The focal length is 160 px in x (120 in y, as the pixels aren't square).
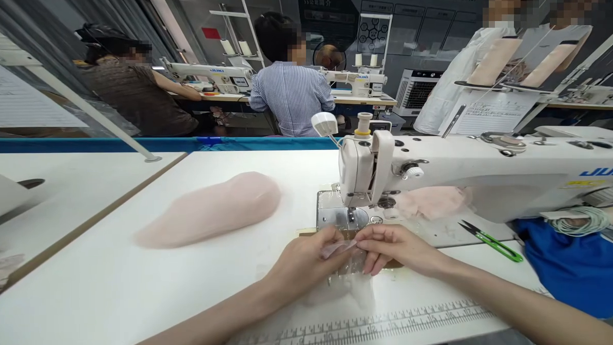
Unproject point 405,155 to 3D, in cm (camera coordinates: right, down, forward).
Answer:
(10.1, -2.4, 15.0)

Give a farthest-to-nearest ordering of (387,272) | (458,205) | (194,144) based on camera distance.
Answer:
(194,144)
(458,205)
(387,272)

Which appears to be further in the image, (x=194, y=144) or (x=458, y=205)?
(x=194, y=144)

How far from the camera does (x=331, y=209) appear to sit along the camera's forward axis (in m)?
0.337

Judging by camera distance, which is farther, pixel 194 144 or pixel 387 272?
pixel 194 144

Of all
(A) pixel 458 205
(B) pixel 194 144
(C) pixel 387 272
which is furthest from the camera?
(B) pixel 194 144

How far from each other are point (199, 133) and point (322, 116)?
1.721m

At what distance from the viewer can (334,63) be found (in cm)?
184.0

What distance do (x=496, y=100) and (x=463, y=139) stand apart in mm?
364

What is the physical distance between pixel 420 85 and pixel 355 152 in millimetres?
2431

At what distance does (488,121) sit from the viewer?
349 millimetres

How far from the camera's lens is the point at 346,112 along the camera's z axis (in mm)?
1392

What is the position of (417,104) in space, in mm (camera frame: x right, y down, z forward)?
(1467, -1211, 1890)

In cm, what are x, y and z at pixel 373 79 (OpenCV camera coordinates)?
(51.2, -95.4, 117.8)

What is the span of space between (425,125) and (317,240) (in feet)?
4.909

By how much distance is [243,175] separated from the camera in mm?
380

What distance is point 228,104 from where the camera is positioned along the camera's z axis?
1.646m

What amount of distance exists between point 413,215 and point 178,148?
2.656 feet

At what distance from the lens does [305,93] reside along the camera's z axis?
90.9 cm

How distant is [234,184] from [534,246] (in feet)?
1.809

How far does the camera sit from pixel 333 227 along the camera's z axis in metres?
0.225

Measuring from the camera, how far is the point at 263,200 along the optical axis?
0.326 metres
